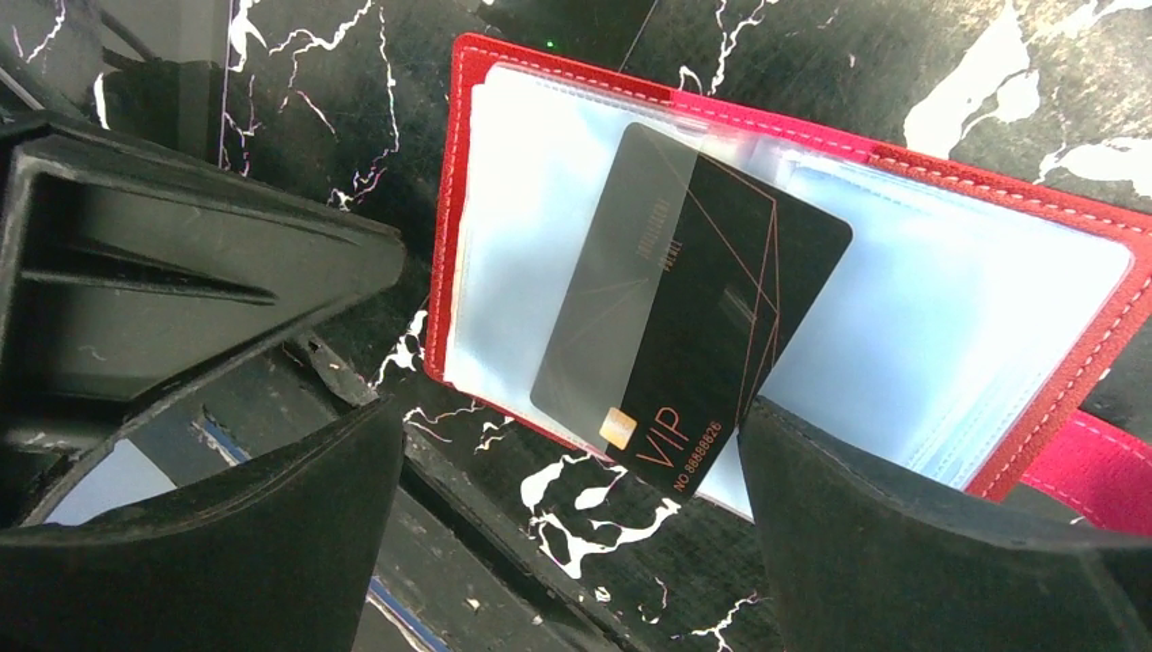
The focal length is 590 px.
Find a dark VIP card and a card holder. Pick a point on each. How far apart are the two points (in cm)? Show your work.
Dark VIP card: at (709, 254), depth ≈ 13.2 cm
Card holder: at (970, 304), depth ≈ 11.8 cm
Gap across the image ≈ 5.1 cm
Depth gap = 13.2 - 11.8 = 1.4 cm
Distance = √(gap across the image² + depth gap²) = √(5.1² + 1.4²) = 5.3 cm
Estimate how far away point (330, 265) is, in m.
0.15
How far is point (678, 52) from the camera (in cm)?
13.1
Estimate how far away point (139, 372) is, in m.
0.14
